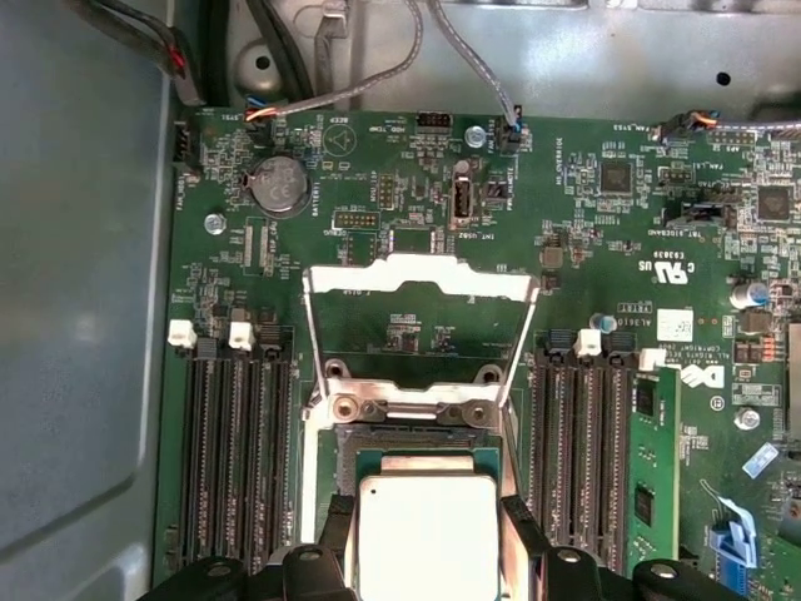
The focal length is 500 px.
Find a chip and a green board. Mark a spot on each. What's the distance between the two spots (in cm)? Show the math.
Chip: pixel (616, 172), depth ≈ 18.1 cm
Green board: pixel (588, 188), depth ≈ 18.1 cm
Gap across the image ≈ 1.2 cm
Depth gap = 18.1 - 18.1 = 0.0 cm
Total distance = √(gap across the image² + depth gap²) = √(1.2² + 0.0²) = 1.2 cm
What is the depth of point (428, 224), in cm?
18.1
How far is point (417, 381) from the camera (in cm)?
17.9
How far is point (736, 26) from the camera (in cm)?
19.8
